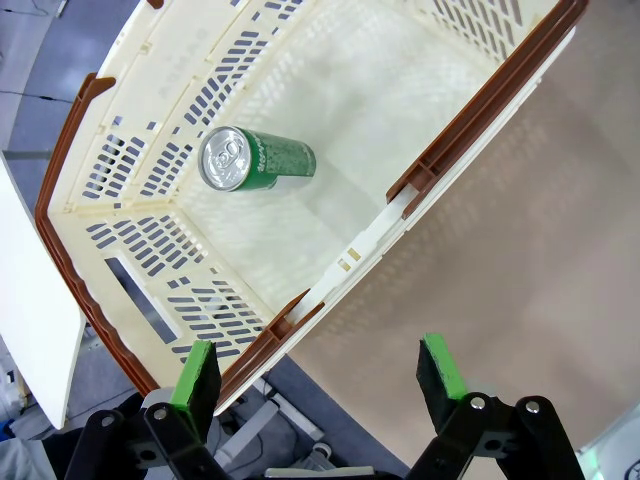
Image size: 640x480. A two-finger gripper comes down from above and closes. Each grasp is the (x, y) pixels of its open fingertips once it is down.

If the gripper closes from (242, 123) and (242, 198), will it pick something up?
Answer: Yes

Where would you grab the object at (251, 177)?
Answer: [[239, 202], [250, 118]]

